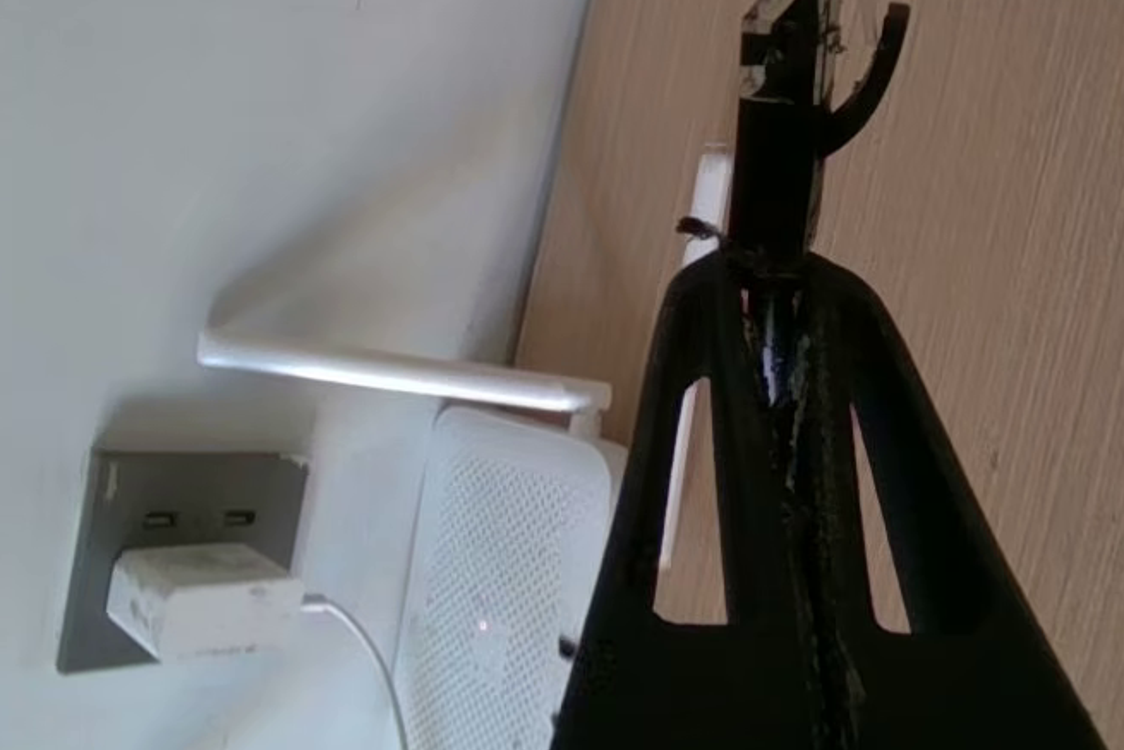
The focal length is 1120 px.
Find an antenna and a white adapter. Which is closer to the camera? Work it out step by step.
Antenna: pixel (380, 371), depth ~ 44.3 cm
White adapter: pixel (201, 601), depth ~ 40.2 cm
Depths: 40.2 < 44.3
Answer: white adapter
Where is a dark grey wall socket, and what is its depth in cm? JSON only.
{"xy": [88, 563], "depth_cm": 41.2}
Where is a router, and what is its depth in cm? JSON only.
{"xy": [493, 634], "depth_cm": 47.9}
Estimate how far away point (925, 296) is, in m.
0.40
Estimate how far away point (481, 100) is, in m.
0.50
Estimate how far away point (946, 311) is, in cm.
39.1
